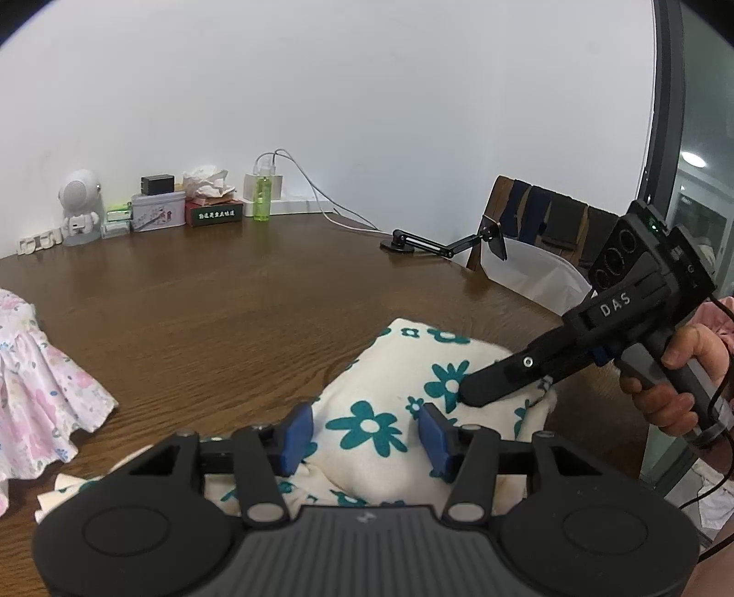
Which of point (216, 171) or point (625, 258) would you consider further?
point (216, 171)

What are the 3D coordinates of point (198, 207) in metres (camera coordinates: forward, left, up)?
(0.538, 0.309, 0.230)

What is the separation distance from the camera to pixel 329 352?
0.279 metres

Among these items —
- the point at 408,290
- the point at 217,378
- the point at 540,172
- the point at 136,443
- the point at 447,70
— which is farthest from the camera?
the point at 540,172

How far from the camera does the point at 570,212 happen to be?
75.4 centimetres

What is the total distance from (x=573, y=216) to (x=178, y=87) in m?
0.961

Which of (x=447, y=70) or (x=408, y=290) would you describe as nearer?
(x=408, y=290)

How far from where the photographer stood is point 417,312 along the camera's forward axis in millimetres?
369

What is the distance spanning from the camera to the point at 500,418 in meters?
0.169

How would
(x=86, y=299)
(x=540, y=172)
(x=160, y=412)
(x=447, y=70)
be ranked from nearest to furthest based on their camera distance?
(x=160, y=412) < (x=86, y=299) < (x=447, y=70) < (x=540, y=172)

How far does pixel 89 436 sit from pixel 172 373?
82 mm

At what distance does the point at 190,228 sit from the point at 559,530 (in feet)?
2.083

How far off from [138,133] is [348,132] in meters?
0.493

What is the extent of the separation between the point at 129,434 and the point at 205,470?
0.437 ft

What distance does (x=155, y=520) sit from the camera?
0.049m

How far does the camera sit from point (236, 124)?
0.568 m

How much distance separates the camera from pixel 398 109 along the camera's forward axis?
2.567 feet

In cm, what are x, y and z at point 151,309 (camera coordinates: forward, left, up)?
(28.8, 21.4, 2.4)

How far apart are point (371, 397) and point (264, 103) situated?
0.697 m

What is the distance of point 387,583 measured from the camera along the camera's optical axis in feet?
0.134

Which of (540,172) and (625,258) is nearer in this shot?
(625,258)

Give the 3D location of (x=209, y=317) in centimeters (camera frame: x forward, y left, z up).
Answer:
(29.2, 14.7, 1.5)

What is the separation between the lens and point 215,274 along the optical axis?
374mm
